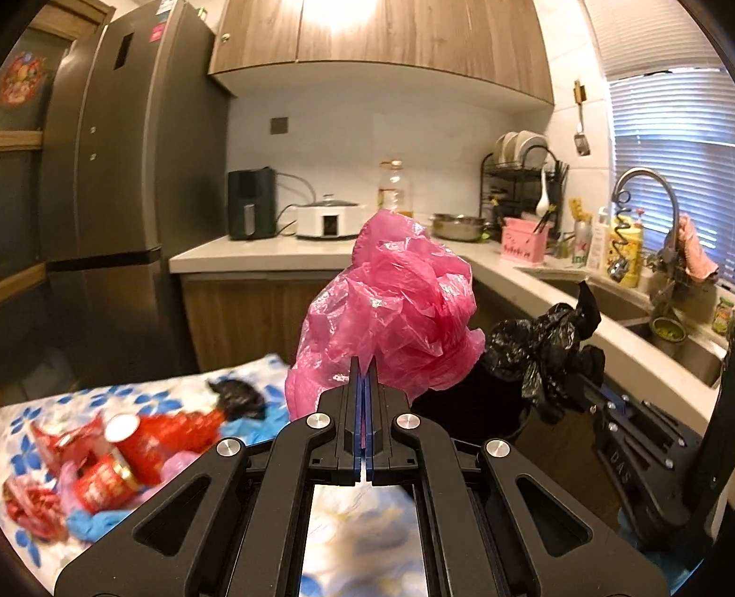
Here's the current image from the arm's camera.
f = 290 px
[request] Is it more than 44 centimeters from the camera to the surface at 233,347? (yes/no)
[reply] Yes.
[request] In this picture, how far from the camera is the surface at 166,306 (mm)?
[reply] Approximately 770 millimeters.
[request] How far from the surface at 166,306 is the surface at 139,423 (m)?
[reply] Approximately 0.674 meters.
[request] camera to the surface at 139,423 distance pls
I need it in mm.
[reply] Approximately 232 millimeters.
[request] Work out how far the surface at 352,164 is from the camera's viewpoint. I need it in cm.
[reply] Approximately 127.7 centimeters.
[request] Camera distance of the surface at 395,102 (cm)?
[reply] Approximately 118.7 centimeters.
